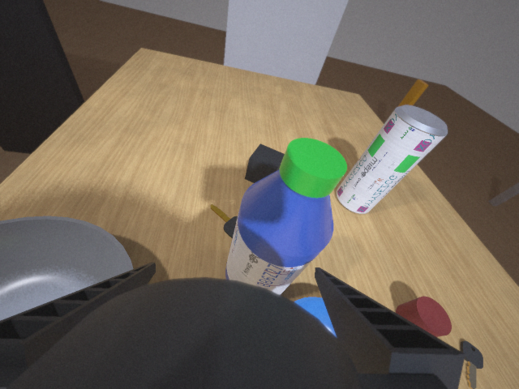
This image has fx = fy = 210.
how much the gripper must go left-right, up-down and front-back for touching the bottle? Go 2.8 cm to the right, 3.5 cm up and 1.3 cm back.
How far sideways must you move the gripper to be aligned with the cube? About 2.1 cm to the right, I think.
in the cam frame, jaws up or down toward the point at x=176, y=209 Up, toward the point at x=176, y=209.
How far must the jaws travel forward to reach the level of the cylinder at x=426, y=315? Around 4.9 cm forward.
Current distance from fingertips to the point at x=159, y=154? Estimated at 22.5 cm.
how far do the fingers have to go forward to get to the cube 14.6 cm from the fingertips.
